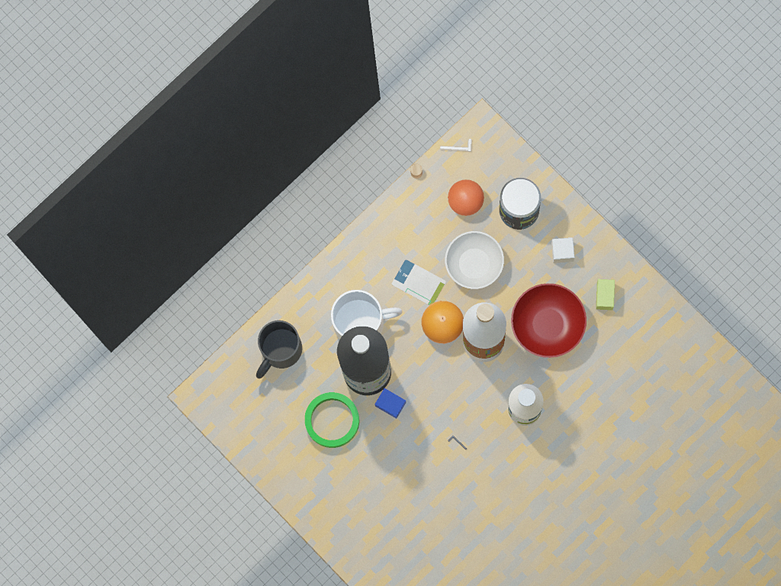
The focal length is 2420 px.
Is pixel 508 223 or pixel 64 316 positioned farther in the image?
pixel 64 316

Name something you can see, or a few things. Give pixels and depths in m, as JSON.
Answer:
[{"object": "block", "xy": [605, 294], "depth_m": 4.395}]

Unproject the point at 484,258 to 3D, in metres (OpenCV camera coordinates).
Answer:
(0.173, -0.064, 4.444)

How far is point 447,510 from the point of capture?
4.364 metres

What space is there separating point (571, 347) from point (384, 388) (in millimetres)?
347

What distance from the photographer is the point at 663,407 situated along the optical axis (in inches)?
172.73

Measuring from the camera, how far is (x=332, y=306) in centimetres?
435.1

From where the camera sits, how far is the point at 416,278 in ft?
14.580

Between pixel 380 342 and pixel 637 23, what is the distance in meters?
1.561

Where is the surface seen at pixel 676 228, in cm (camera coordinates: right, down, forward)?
(63.3, -14.2, 535.5)

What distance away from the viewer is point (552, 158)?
539.3 cm

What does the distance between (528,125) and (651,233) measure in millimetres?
366

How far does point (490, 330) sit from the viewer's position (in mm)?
4195

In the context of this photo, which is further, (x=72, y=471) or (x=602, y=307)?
(x=72, y=471)

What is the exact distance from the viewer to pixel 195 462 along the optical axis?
529.0 centimetres

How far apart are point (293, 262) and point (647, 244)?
0.783m

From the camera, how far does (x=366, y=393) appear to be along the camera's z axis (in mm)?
4379
